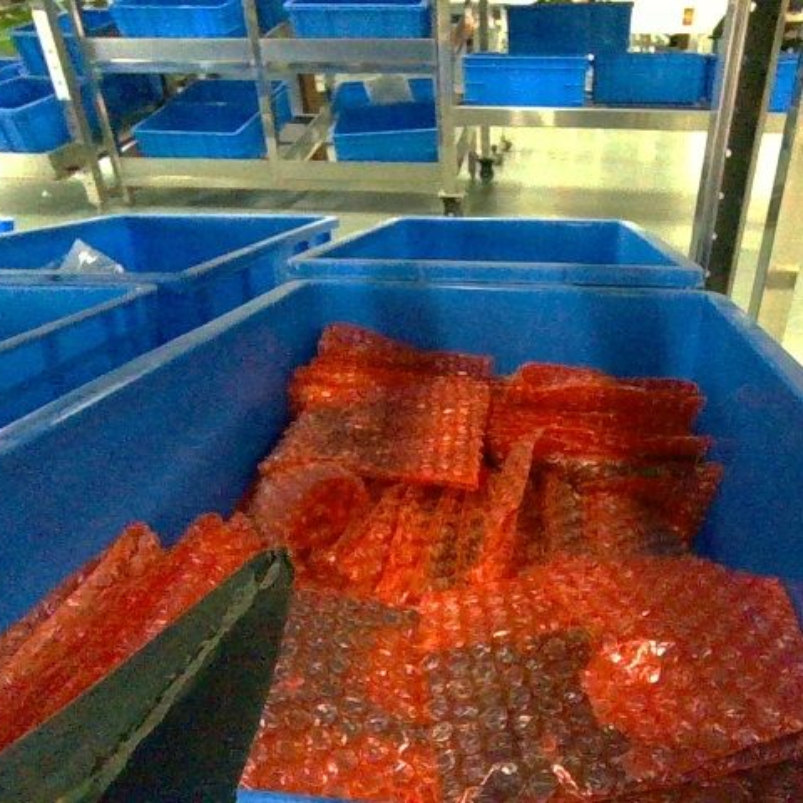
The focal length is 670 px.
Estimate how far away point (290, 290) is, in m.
0.513
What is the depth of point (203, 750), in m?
0.076
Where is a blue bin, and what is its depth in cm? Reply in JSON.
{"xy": [556, 241], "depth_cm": 95.9}
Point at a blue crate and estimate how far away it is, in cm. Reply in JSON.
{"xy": [236, 258], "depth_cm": 66.7}
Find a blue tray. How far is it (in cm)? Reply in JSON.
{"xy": [158, 444], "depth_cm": 34.3}
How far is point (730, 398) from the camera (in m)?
0.423
